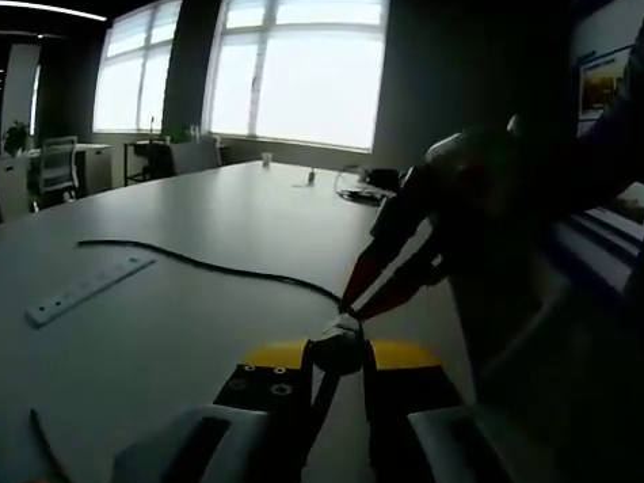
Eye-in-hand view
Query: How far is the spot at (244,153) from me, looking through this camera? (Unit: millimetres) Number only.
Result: 2706
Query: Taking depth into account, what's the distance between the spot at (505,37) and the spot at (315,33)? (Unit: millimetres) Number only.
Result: 1720
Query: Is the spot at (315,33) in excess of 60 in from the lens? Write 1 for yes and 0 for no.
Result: 1
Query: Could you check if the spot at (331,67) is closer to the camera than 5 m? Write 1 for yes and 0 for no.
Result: 1
